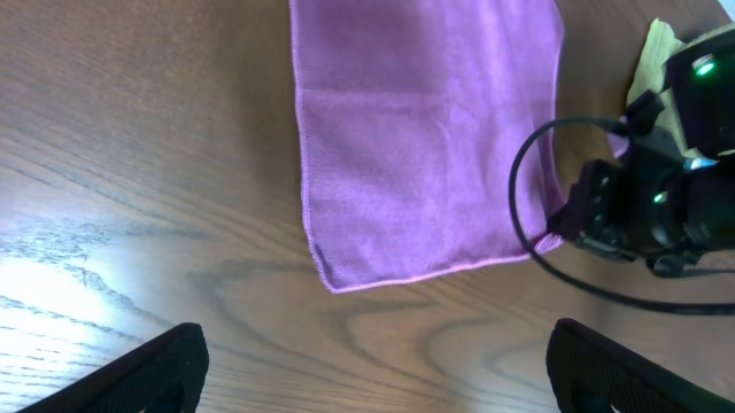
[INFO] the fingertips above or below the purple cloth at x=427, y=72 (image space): below
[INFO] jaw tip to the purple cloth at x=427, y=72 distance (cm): 29
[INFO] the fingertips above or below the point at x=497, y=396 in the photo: above
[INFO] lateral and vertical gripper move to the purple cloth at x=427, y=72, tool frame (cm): right 5, up 3
